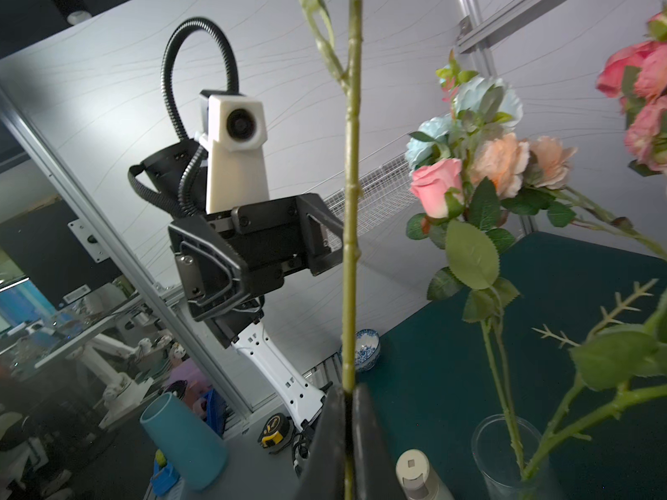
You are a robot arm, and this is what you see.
Question: Estimate how far from the lens the spot at pixel <338, 424> is.
a: 10.3 in
b: 4.4 in
c: 2.9 in
d: 6.7 in
Answer: c: 2.9 in

Question: Which one is closer up, the spot at pixel <61, 254> or the spot at pixel <655, 26>?
a: the spot at pixel <655, 26>
b: the spot at pixel <61, 254>
Answer: a: the spot at pixel <655, 26>

Question: What distance separates the spot at pixel <128, 115> from the camera?
a: 44.3 in
b: 24.7 in
Answer: b: 24.7 in

Question: Which is the more faraway one, the spot at pixel <492, 122> or the spot at pixel <121, 41>?
a: the spot at pixel <121, 41>
b: the spot at pixel <492, 122>
Answer: a: the spot at pixel <121, 41>

Question: what depth is the spot at pixel <180, 423> at
a: 26.0 in
b: 15.9 in
Answer: a: 26.0 in

